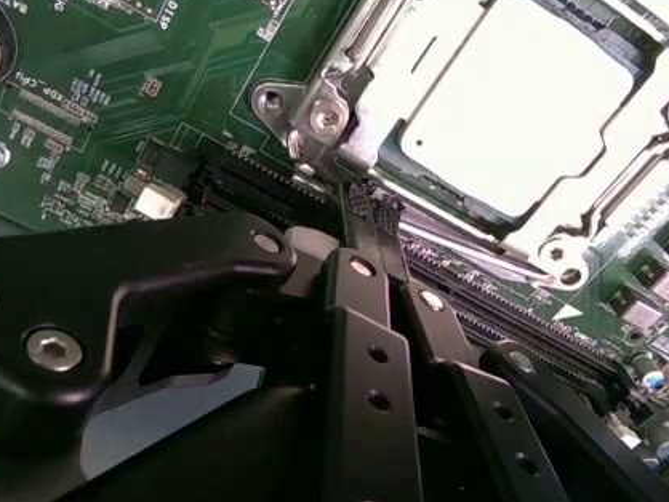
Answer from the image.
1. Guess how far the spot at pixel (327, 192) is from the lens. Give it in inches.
Close to 6.2 in.
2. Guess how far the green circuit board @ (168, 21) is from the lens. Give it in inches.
Close to 5.5 in.
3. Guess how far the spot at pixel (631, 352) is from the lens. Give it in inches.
Close to 7.6 in.
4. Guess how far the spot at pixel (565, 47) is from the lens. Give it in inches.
Close to 5.4 in.
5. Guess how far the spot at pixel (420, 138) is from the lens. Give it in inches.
Close to 5.7 in.
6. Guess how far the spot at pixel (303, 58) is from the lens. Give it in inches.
Close to 5.7 in.
